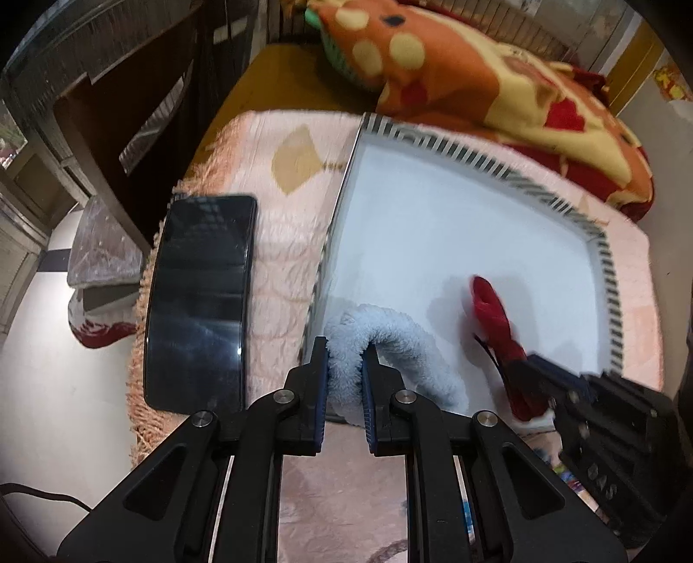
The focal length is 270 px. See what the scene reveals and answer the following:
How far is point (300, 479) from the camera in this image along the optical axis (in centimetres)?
13.7

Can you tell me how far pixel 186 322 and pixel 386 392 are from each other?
0.14m

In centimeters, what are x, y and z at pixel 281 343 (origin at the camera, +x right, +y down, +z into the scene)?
(-4.0, 3.8, 16.5)

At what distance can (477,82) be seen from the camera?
0.548ft

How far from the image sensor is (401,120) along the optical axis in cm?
23.3

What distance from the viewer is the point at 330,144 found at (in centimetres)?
21.3

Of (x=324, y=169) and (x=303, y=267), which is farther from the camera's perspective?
(x=324, y=169)

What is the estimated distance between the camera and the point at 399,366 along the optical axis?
0.372 feet

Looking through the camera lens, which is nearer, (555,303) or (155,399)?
(155,399)

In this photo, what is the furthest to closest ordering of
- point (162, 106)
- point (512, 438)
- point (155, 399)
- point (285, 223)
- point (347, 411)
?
point (162, 106)
point (285, 223)
point (155, 399)
point (347, 411)
point (512, 438)

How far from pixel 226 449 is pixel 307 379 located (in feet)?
0.13

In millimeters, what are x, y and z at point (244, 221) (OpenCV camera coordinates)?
(-71, -45, 180)

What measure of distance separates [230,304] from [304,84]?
0.962 ft

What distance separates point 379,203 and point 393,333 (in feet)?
0.42

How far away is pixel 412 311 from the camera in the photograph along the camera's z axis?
18.1 cm

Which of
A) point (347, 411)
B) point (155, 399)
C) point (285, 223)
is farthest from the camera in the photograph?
point (285, 223)

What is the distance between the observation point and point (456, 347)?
0.580 ft

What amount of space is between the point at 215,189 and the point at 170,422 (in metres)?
0.18

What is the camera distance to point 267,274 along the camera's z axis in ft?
0.58

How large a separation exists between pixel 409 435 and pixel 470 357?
0.434ft

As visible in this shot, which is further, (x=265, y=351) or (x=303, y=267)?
(x=303, y=267)

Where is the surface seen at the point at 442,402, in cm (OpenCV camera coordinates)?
(4.7, 5.6, 11.1)

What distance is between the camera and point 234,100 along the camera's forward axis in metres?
0.25
